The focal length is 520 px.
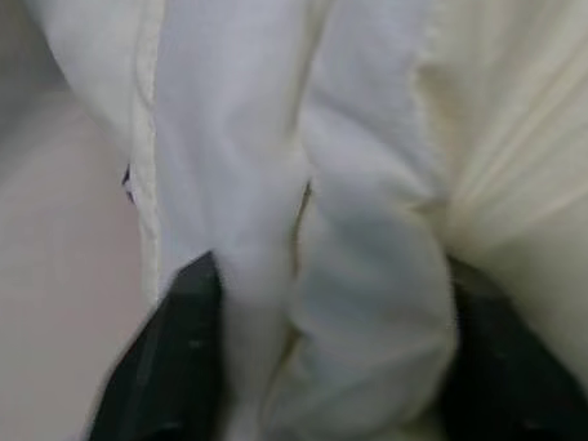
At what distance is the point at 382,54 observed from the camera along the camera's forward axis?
0.222ft

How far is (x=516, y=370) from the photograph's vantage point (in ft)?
0.229

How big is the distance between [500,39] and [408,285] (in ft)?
0.129

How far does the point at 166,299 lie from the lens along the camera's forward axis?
7.9cm

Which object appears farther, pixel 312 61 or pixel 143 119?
pixel 143 119

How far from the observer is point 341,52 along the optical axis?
0.073 m

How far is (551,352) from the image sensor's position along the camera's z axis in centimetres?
7.6

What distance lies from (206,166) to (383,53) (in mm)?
37

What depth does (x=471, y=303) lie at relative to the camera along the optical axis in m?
0.078

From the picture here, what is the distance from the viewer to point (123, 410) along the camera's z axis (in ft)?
0.222

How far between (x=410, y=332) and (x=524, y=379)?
0.050 ft

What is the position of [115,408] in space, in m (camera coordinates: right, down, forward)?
(-0.023, 0.024, 0.069)

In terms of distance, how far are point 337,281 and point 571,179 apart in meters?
0.043

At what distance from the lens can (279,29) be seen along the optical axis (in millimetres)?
79

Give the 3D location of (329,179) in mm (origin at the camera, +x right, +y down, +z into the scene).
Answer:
(5, -6, 73)

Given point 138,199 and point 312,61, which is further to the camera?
point 138,199

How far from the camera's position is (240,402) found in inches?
3.26

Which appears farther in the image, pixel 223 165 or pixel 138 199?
pixel 138 199

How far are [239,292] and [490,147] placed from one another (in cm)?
4.6

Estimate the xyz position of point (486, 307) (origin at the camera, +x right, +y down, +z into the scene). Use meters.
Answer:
(0.028, 0.013, 0.077)

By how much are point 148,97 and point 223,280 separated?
0.194 feet
